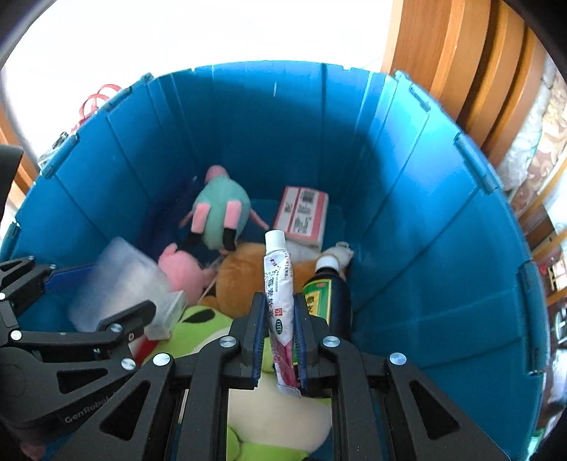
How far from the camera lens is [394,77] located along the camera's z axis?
197 mm

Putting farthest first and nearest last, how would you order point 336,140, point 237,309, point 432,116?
1. point 336,140
2. point 237,309
3. point 432,116

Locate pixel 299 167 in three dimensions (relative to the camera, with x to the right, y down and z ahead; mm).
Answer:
(35, -129, 366)

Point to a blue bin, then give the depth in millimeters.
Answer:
(284, 124), 300 millimeters

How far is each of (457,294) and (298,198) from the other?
0.838 feet

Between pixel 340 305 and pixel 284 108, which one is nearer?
pixel 340 305

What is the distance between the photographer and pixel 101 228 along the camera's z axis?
7.41 inches

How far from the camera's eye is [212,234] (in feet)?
0.848

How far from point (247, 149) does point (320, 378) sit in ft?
1.152

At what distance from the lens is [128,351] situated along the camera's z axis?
86 mm

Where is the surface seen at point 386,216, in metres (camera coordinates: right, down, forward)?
(0.127, -0.030, 0.238)

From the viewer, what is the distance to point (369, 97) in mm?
244

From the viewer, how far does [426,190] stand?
0.524 feet

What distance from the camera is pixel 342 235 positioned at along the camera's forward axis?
1.283 feet

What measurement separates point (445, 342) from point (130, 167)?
1.220 ft

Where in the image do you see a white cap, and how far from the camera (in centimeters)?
(275, 241), 12.8 centimeters

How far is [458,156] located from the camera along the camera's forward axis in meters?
0.114

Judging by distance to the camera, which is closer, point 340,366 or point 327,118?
point 340,366

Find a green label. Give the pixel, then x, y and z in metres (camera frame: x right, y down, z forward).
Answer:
(326,297), at (0.038, 0.045, 0.172)

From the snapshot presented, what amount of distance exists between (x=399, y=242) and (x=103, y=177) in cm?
33.4
